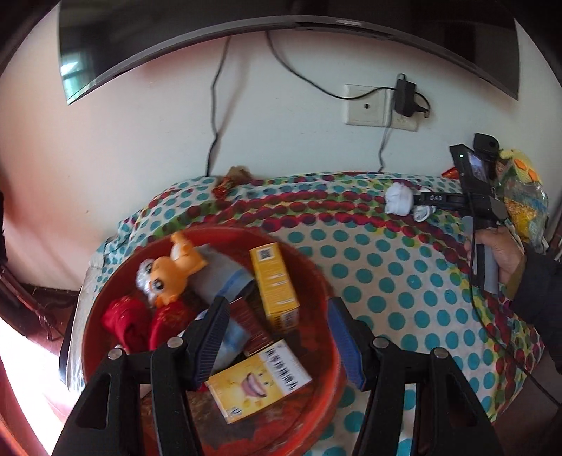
What is the depth value of the surface at (338, 359)? A rough figure will do. -> 16 centimetres.
How far does the camera sit from the surface at (139, 256)? A rough figure will do. -> 27 centimetres.
Camera distance of the surface at (371, 344)? A rough figure will do. -> 7 centimetres.
What is the direct line distance between the surface at (371, 344) and the surface at (142, 113)? A rough figure will do. -> 49 centimetres.
